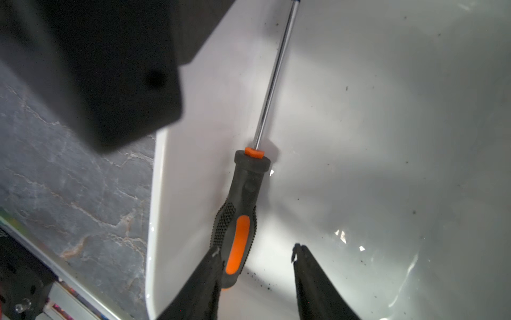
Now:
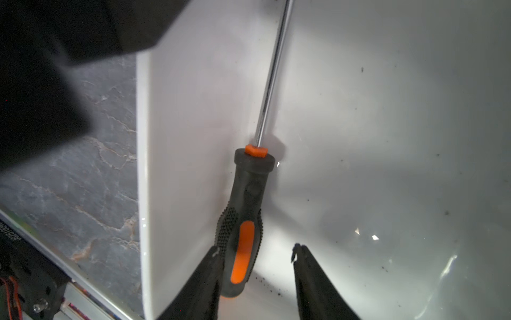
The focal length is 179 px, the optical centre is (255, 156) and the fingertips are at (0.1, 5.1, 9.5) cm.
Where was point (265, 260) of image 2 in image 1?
[257, 255]
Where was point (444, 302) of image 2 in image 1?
[411, 292]
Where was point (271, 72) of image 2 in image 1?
[270, 85]
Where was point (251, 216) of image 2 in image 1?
[247, 211]
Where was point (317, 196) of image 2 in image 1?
[307, 196]
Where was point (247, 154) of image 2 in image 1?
[246, 155]
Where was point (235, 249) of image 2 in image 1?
[231, 242]
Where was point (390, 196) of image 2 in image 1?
[368, 197]
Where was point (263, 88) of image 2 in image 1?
[262, 98]
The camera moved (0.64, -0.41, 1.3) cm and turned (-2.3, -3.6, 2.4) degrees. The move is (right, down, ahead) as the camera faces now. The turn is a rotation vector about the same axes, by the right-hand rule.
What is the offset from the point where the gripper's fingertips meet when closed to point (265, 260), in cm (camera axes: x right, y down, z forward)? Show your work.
Same point in image 1: (257, 255)
Lens distortion: small
Without the rotation = (257, 255) rotated by (2.3, 3.6, -2.4) degrees = (272, 246)
Disparity in y = 246 - 260 = -14 px
Pixels from centre = 246 - 156 = 90 px
Depth = (focal length × move down - pixels from centre × move ahead) / disparity = (179 × (-0.41) - 90 × 1.3) / (-14) = (-73.39 - 117) / (-14) = -190.39 / (-14) = 13.6 cm
Right of the camera ≈ 0.7 cm
Down from the camera ≈ 7.3 cm
Offset = (right, down, depth) - fingertips = (0.7, 7.3, 13.6) - (0.1, 5.1, 9.5) = (0.6, 2.2, 4.1) cm
If I closed now, would that point be between the fingertips? no
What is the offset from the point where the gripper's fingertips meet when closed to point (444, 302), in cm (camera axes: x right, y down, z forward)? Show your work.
Same point in image 1: (411, 292)
Lens distortion: small
Without the rotation = (411, 292) rotated by (2.3, 3.6, -2.4) degrees = (433, 282)
Disparity in y = 282 - 302 = -20 px
Pixels from centre = 282 - 156 = 126 px
Depth = (focal length × move down - pixels from centre × move ahead) / disparity = (179 × (-0.41) - 126 × 1.3) / (-20) = (-73.39 - 163.8) / (-20) = -237.19 / (-20) = 11.9 cm
Right of the camera ≈ 12.6 cm
Down from the camera ≈ 9.1 cm
Offset = (right, down, depth) - fingertips = (12.6, 9.1, 11.9) - (0.1, 5.1, 9.5) = (12.5, 4.0, 2.4) cm
If I closed now, would that point be between the fingertips? no
